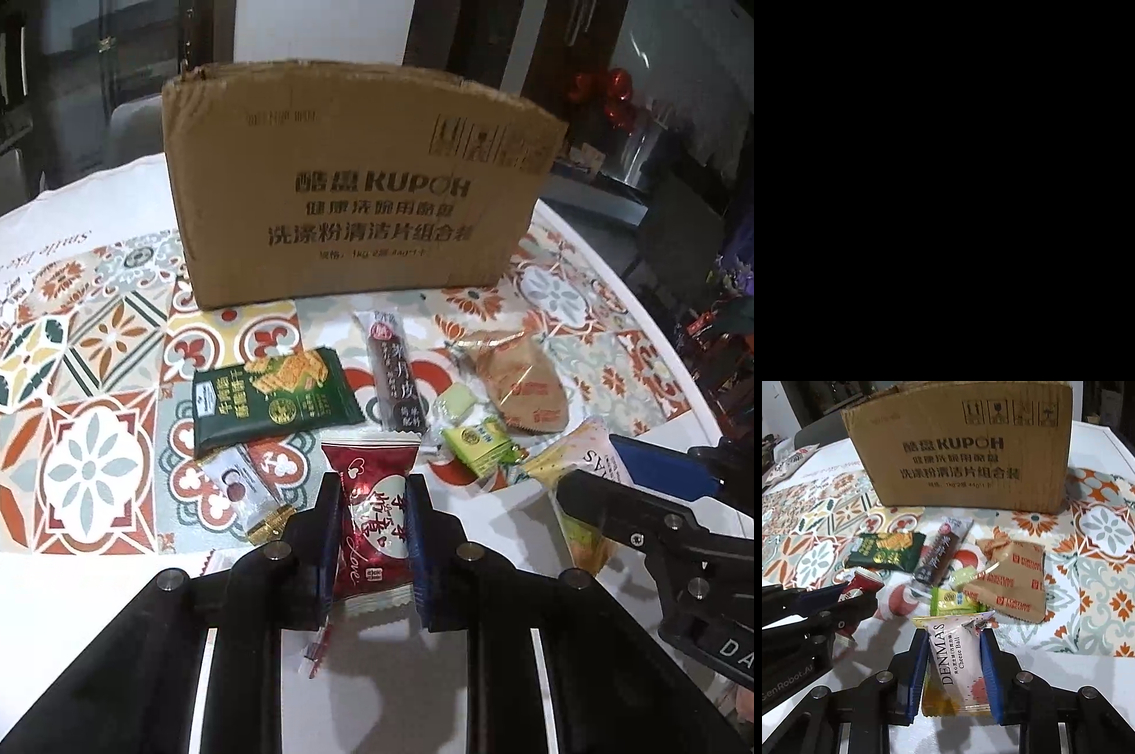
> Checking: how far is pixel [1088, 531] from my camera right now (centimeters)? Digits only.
21.0
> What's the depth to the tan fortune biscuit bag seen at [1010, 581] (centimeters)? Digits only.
15.9
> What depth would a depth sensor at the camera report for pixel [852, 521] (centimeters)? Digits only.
30.2
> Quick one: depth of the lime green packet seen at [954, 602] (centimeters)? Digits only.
17.6
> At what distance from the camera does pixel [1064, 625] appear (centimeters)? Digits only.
16.1
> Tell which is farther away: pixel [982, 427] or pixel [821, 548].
pixel [821, 548]
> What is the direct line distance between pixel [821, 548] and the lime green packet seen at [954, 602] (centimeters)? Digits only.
22.3
